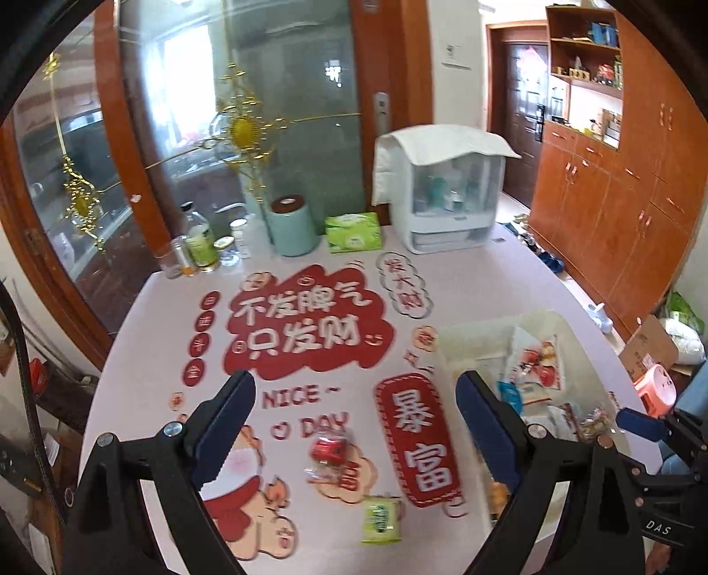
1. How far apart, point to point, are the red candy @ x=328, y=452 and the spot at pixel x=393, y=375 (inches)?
6.3 inches
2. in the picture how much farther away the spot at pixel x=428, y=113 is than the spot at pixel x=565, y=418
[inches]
11.5 inches
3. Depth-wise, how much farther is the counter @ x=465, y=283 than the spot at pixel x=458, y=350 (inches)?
6.1 inches
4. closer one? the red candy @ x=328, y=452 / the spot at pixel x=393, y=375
the red candy @ x=328, y=452
